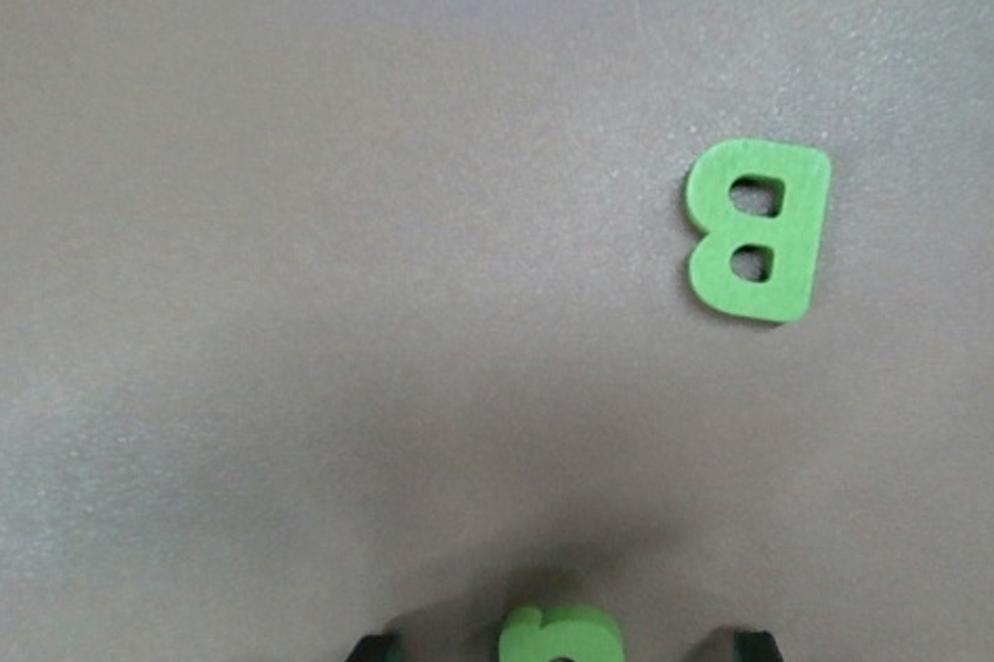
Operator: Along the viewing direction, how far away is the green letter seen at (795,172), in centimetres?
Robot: 14.2 cm
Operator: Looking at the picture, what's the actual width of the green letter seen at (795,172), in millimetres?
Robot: 23 mm
